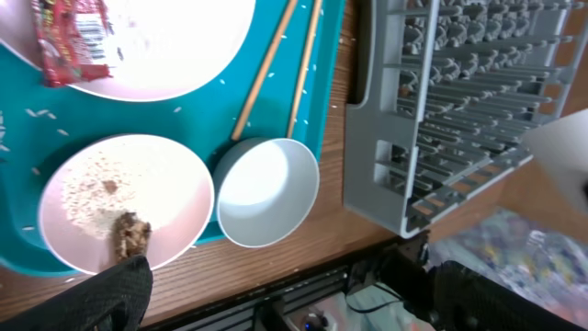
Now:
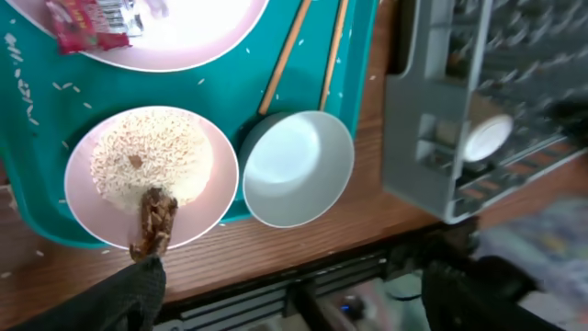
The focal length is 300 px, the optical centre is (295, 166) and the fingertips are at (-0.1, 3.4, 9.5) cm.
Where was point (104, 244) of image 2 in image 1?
[73, 270]
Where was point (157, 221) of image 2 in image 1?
[132, 245]
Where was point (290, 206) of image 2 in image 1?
[260, 226]
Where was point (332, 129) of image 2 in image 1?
[299, 154]
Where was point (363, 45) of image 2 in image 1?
[326, 78]
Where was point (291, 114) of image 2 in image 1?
[263, 141]
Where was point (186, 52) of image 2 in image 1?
[166, 84]
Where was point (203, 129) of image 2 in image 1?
[179, 154]
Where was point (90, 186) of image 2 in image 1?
[61, 212]
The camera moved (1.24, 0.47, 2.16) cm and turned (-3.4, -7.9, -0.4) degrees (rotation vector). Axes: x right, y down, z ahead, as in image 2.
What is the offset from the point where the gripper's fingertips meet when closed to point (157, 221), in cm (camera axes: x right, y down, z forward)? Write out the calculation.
Match in image 1: (132, 245)
Lens distortion: small
Corrected for the turn = (132, 245) rotated by (3.4, 7.9, 0.4) degrees = (183, 221)
Shift in x = 183 - 157 = 26 px
Pixels from centre = 183 - 295 = -112 px
Depth = (focal length * move right - pixels from centre * move ahead) / shift = (300 * 1.24 - (-112) * 2.16) / 26 = (372 - (-241.92)) / 26 = 613.92 / 26 = 23.6 cm
Right of the camera = (x - centre x) * depth / focal length = (157 - 295) * 23.6 / 300 = -10.9 cm
Down from the camera = (y - centre y) * depth / focal length = (221 - 166) * 23.6 / 300 = 4.3 cm
Offset = (right, down, depth) - fingertips = (-10.9, 4.3, 23.6) - (-0.1, 3.4, 9.5) = (-10.8, 0.9, 14.1) cm
If I closed now, would that point be between the fingertips? no
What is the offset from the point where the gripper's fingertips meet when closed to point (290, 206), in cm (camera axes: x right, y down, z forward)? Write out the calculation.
Match in image 1: (260, 226)
Lens distortion: small
Corrected for the turn = (260, 226) rotated by (3.4, 7.9, 0.4) degrees = (301, 207)
Shift in x = 301 - 290 = 11 px
Pixels from centre = 301 - 295 = 6 px
Depth = (focal length * move right - pixels from centre * move ahead) / shift = (300 * 1.24 - 6 * 2.16) / 11 = (372 - 12.96) / 11 = 359.04 / 11 = 32.6 cm
Right of the camera = (x - centre x) * depth / focal length = (290 - 295) * 32.6 / 300 = -0.5 cm
Down from the camera = (y - centre y) * depth / focal length = (206 - 166) * 32.6 / 300 = 4.3 cm
Offset = (right, down, depth) - fingertips = (-0.5, 4.3, 32.6) - (-0.1, 3.4, 9.5) = (-0.4, 0.9, 23.1) cm
If I closed now, would that point be between the fingertips? no
